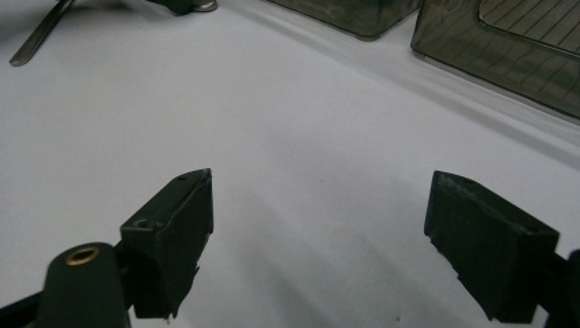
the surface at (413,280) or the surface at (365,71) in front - the surface at (413,280)
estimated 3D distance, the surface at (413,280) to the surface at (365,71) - 13.2 centimetres
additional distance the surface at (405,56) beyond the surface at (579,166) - 6.5 centimetres
